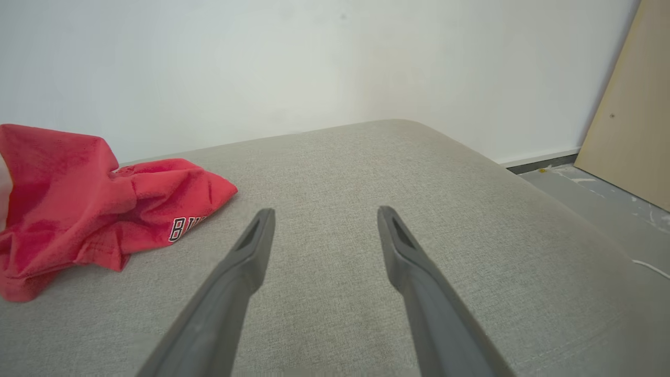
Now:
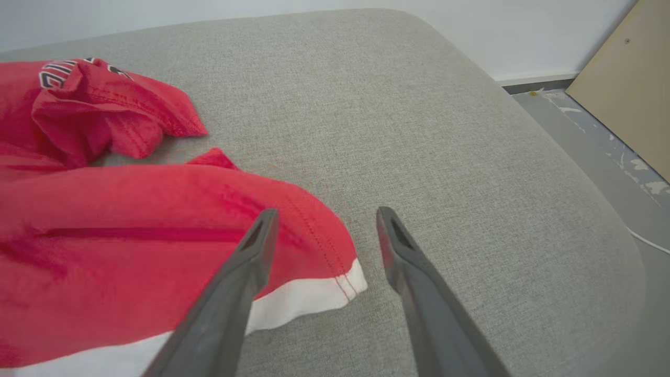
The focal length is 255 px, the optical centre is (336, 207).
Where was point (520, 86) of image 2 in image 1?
[526, 165]
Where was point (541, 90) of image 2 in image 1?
[549, 167]
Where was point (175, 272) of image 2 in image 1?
hidden
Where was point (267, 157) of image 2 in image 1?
[311, 204]
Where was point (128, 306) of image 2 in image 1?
hidden
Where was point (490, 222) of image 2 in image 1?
[477, 235]
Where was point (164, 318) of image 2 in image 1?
hidden
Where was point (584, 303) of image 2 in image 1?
[570, 289]
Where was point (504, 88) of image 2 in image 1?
[510, 168]
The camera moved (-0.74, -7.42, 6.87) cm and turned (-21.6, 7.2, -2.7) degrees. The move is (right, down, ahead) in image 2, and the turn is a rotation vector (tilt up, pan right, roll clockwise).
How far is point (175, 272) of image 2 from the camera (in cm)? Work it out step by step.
In image 1: hidden, so can't triangulate
Depth ≈ 14.4 cm
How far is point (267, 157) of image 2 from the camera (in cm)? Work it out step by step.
In image 1: (311, 204)
Lens distortion: small
Without the rotation = (311, 204) rotated by (21.6, -7.2, 2.7) degrees = (277, 99)
Parallax in y = 99 - 157 = -58 px
Pixels from centre = 99 - 207 = -108 px
Depth = (focal length × move down - pixels from centre × move ahead) / parallax = (255 × (-7.42) - (-108) × 6.87) / (-58) = (-1892.1 - (-741.96)) / (-58) = -1150.14 / (-58) = 19.8 cm
